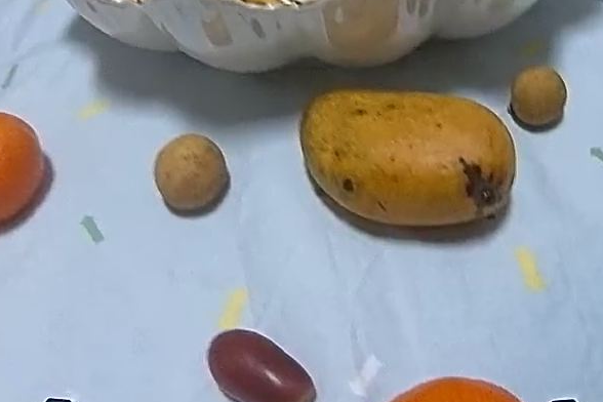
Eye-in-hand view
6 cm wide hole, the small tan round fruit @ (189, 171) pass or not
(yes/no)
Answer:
yes
